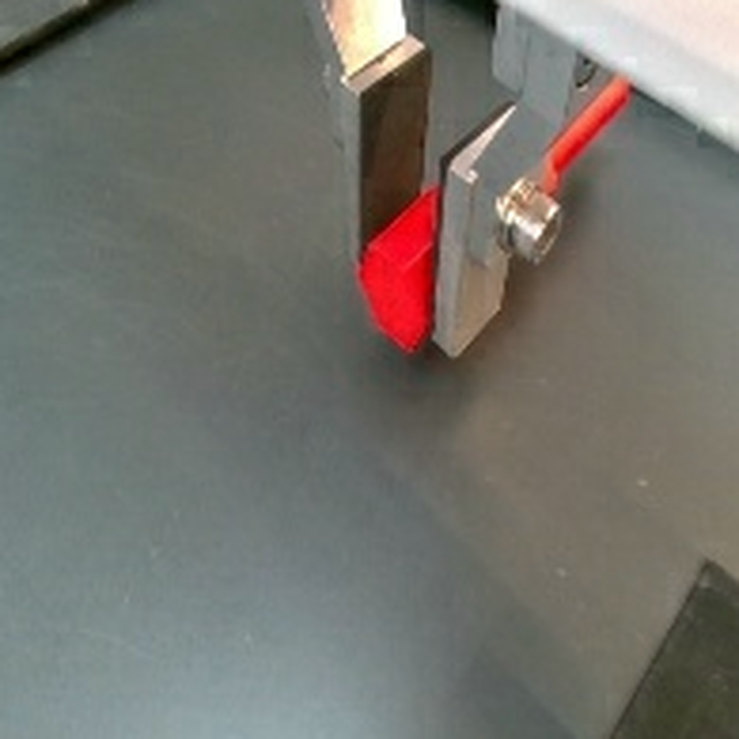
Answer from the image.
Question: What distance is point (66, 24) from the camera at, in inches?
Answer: Its depth is about 10.0 inches.

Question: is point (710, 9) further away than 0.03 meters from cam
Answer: Yes

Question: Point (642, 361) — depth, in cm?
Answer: Depth: 15.5 centimeters.

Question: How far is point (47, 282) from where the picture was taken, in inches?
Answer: Close to 7.1 inches.

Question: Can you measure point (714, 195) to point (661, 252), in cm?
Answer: Somewhere around 3.1 centimeters.

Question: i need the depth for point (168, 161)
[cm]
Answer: About 20.8 centimeters from the camera.

